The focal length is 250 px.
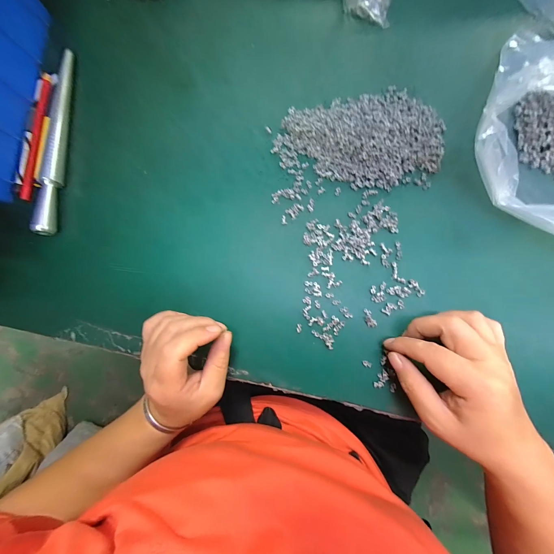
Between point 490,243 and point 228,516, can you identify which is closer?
point 228,516

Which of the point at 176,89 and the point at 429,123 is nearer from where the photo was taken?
the point at 429,123

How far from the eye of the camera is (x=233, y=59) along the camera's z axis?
1.007ft

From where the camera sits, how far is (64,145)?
31.0 centimetres

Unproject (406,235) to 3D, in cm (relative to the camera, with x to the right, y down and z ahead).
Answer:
(13.2, -4.2, 25.8)

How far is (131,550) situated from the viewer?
4.97 inches

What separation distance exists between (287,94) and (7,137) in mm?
333

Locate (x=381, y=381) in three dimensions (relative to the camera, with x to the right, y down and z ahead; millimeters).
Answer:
(100, 100, 242)

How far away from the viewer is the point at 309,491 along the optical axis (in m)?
0.184

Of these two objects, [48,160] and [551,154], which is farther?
[48,160]

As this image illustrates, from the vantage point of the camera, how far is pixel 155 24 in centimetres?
32.9

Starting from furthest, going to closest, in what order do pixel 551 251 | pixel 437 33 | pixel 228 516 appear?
pixel 437 33, pixel 551 251, pixel 228 516

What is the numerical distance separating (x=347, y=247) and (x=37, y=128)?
39.7cm

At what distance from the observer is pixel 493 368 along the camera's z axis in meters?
0.183

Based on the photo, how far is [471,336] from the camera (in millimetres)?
196

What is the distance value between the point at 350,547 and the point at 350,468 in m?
0.073

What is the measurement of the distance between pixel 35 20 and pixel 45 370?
133.6 cm

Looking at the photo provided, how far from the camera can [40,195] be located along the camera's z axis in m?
0.291

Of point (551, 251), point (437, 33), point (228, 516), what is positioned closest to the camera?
point (228, 516)

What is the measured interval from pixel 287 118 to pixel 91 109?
245mm

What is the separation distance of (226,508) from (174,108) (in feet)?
1.282

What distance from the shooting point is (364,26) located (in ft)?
0.971

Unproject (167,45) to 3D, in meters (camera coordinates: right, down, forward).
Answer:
(-0.139, -0.293, 0.322)
